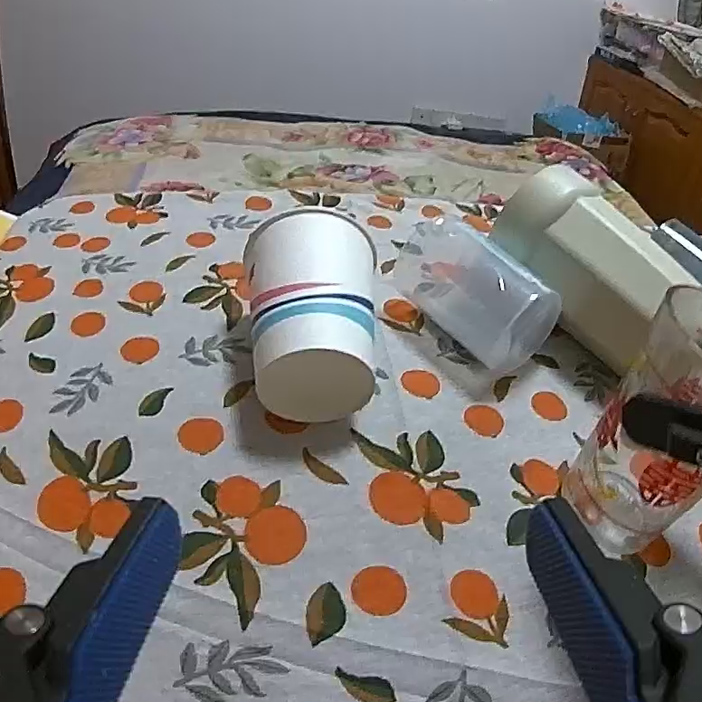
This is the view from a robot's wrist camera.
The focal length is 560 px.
- the white paper cup at (313, 325) breadth (centimetres): 6
- the white paper cup at (313, 325) measured length (centimetres): 11
- camera-nearest of the white paper cup at (313, 325) and the orange-print tablecloth at (272, 619): orange-print tablecloth
